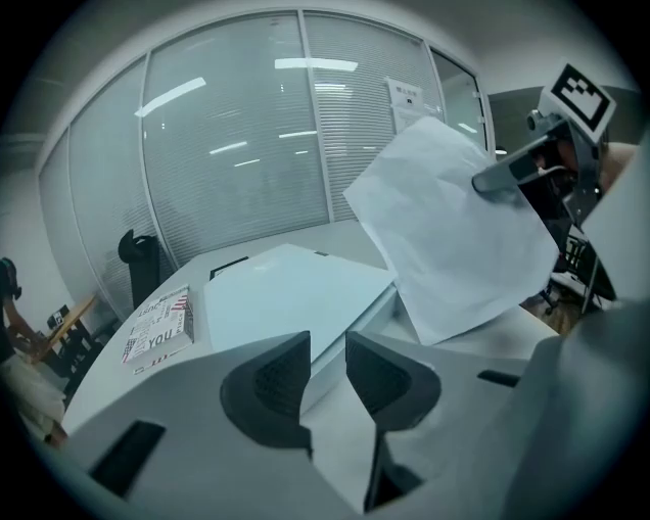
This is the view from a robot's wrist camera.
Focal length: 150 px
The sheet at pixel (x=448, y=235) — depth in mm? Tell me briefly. 163 mm, roughly.
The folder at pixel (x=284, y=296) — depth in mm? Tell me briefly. 206 mm, roughly.
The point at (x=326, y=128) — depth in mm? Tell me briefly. 724 mm, roughly.
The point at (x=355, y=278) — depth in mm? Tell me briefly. 216 mm, roughly.
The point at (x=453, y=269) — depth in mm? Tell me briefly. 168 mm, roughly.
